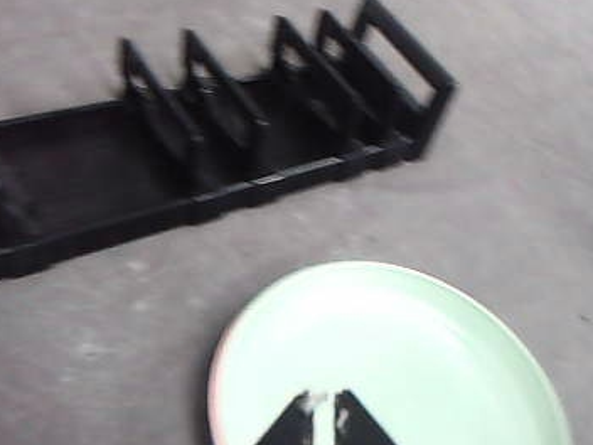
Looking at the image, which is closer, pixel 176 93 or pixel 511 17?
pixel 176 93

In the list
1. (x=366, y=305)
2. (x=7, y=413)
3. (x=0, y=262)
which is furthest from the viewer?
(x=366, y=305)

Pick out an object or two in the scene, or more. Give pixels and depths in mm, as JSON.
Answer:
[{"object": "green plate", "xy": [413, 403], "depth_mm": 465}, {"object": "rack", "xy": [135, 150], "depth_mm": 554}]

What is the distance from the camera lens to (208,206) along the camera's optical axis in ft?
1.72

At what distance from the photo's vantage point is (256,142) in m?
0.54

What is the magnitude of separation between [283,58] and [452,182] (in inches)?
6.77

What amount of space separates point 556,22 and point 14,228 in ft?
2.16

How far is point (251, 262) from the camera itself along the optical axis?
1.707 ft

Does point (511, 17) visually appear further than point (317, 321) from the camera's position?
Yes

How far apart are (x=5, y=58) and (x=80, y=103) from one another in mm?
70

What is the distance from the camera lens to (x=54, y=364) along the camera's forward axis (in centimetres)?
43.5

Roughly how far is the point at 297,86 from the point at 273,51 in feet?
0.11

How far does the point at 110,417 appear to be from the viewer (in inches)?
16.60

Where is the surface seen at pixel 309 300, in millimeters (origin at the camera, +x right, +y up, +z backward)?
(8, -49, -477)

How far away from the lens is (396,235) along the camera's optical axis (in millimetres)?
574

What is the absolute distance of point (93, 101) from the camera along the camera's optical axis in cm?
58.8

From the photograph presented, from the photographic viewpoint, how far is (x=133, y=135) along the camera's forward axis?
56.2 centimetres

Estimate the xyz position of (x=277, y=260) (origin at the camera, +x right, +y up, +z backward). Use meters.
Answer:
(-0.013, -0.026, -0.527)
